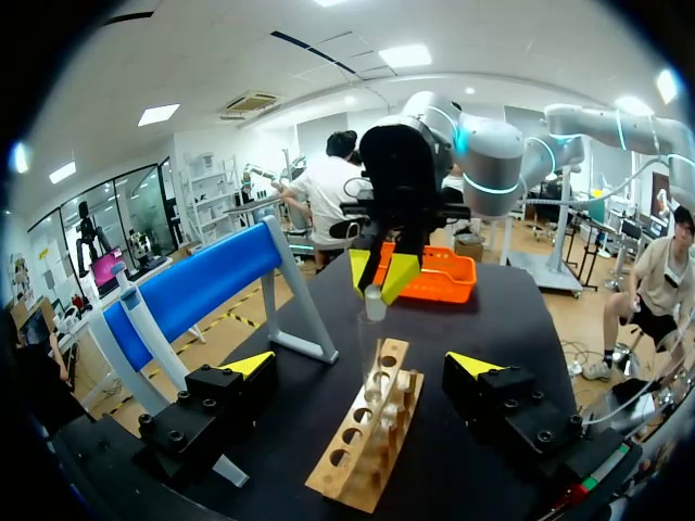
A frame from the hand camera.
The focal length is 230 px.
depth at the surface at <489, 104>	3.40 meters
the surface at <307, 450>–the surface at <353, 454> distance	0.12 meters
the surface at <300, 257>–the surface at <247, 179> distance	1.23 meters
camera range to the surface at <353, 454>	0.18 meters
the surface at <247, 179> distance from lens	2.48 meters
